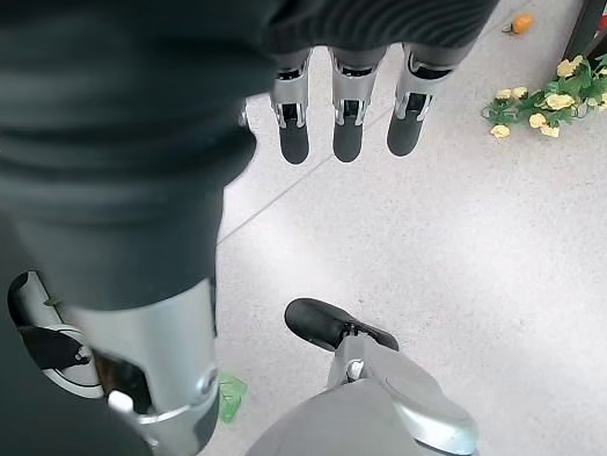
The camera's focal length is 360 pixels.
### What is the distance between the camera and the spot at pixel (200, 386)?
The depth is 3.2 inches.

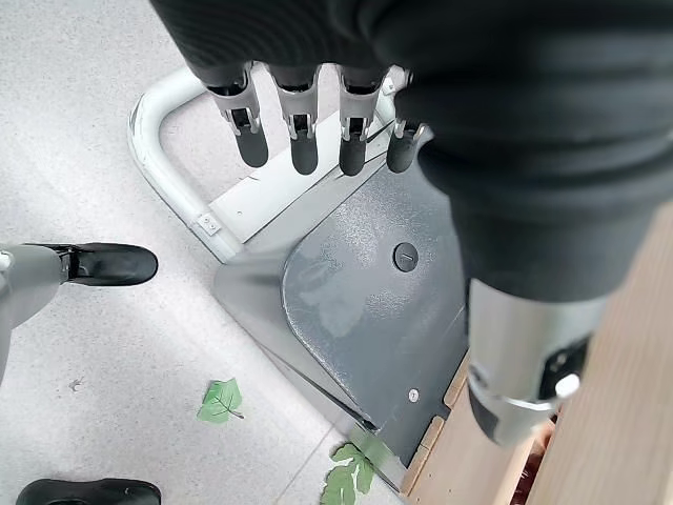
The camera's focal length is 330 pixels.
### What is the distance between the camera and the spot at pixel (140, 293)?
The depth is 22.7 inches.

